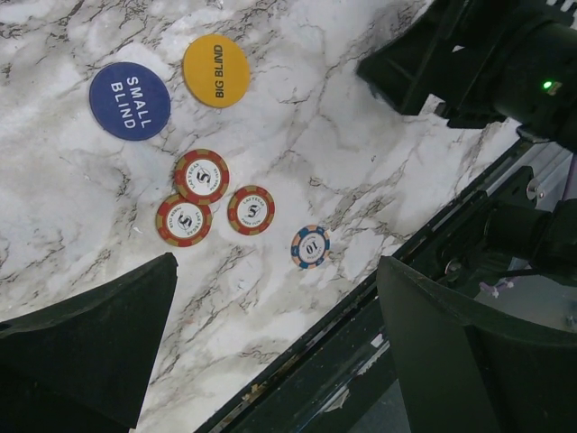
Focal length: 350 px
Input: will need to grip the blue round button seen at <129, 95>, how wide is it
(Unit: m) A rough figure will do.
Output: approx. 0.05 meters
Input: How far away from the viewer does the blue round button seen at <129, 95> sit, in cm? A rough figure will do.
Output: approx. 22 centimeters
